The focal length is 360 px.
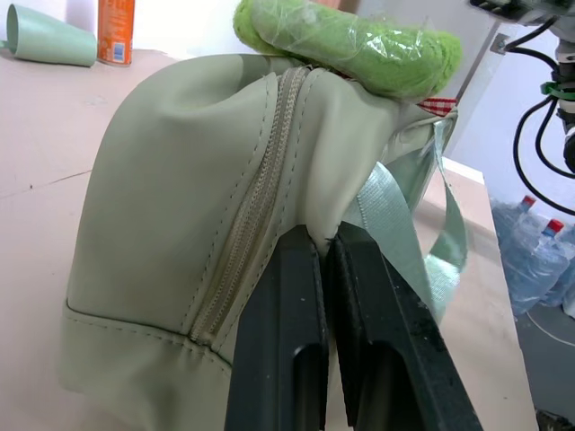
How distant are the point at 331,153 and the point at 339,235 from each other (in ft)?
0.075

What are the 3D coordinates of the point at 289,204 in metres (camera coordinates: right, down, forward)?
(0.000, -0.003, 0.097)

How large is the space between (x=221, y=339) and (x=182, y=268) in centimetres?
2.4

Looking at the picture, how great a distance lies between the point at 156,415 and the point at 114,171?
77 mm

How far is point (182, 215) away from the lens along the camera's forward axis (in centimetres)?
10.1

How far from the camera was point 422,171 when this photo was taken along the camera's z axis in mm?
160

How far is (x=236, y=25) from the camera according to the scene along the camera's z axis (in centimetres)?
12.0

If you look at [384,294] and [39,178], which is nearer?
[384,294]

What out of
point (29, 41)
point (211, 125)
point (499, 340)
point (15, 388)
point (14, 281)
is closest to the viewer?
point (211, 125)

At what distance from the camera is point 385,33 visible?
0.106m

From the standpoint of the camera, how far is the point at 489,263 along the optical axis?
38.7 centimetres

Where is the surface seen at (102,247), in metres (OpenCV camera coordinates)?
(-0.056, 0.009, 0.106)

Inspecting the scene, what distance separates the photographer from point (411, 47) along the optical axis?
10.5 centimetres

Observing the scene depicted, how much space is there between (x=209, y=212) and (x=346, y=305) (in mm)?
50

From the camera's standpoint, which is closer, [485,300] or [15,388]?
[15,388]

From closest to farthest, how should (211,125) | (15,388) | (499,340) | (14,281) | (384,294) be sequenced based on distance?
(384,294), (211,125), (15,388), (14,281), (499,340)

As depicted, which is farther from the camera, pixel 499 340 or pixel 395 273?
pixel 499 340

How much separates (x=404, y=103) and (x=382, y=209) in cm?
3.5

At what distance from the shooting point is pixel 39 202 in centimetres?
25.5

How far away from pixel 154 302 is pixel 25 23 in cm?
56.3

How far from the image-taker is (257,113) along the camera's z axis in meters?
0.098

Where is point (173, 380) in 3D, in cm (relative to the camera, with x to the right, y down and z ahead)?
(-3.6, 5.1, 10.9)

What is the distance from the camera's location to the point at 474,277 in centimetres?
35.4
